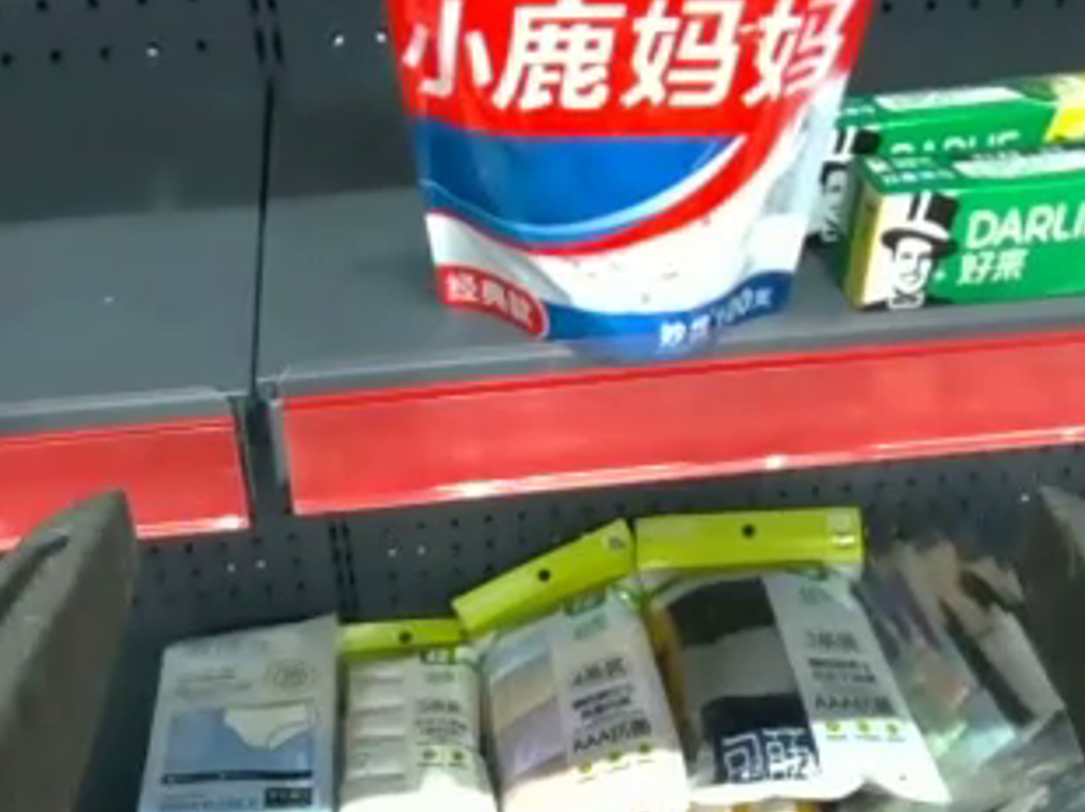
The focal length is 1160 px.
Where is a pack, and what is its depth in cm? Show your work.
Location: (621, 64)
Endpoints: (414, 148), (827, 148)
Size in the image = 827 - 414 = 413 px
Real size: about 12.5 cm
Distance from the camera = focal length * real size / size in the image = 1160 * 12.5 / 413 = 35.1 cm
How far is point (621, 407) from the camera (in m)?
0.378
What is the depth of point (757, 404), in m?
0.383
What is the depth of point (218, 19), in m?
0.579
